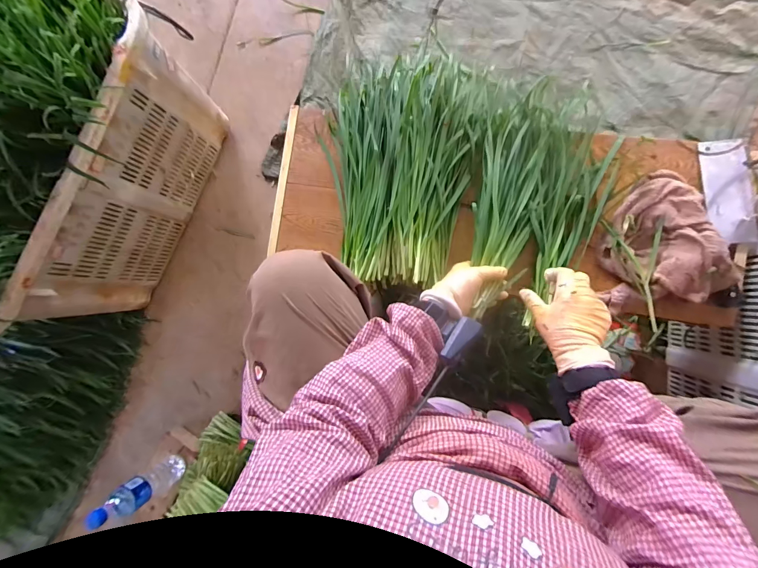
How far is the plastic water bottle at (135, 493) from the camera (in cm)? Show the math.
Opposite edges: (85, 526), (185, 461)
Physical size ≈ 27.2 cm
Size in pixels = √((185 − 85)² + (526 − 461)²) = 119 px
Focal length ≈ 340 px
Distance = focal length × physical size ÷ size in pixels = 340 × 27.2 ÷ 119 = 77.7 cm
